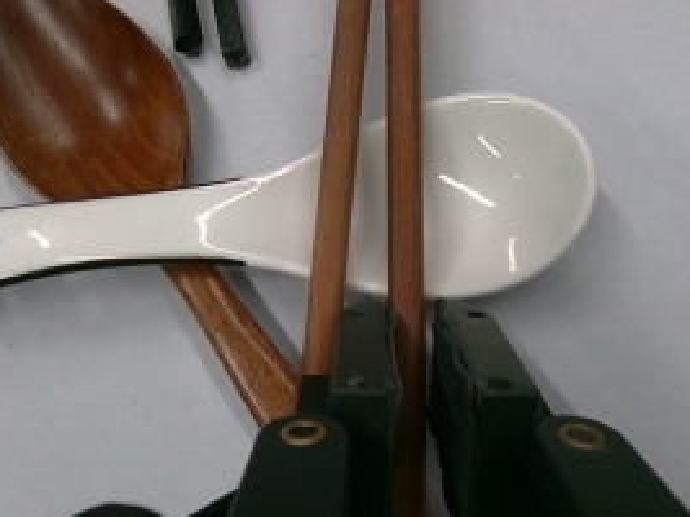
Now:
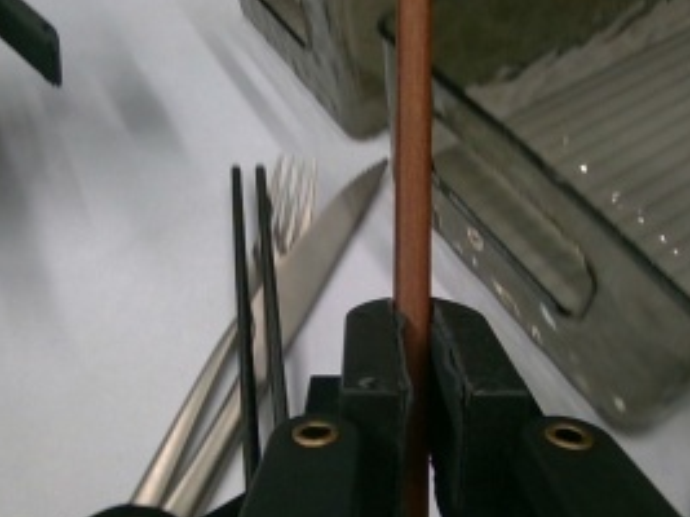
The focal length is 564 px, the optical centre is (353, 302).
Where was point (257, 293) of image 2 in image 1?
out of view
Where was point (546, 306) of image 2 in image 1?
out of view
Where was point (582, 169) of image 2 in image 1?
out of view
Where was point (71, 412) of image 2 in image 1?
out of view
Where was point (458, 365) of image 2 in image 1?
on the gripper
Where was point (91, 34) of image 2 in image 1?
out of view
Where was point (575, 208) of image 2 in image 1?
out of view
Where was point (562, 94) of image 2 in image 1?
out of view
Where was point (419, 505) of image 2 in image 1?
on the gripper
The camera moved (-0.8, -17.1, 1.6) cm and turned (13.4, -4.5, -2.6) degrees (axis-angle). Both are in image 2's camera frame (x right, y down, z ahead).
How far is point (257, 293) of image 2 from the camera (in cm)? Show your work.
In image 1: out of view, so can't triangulate
Estimated depth: about 22.3 cm
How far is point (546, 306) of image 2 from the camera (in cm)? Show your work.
In image 1: out of view, so can't triangulate
Estimated depth: about 18.4 cm
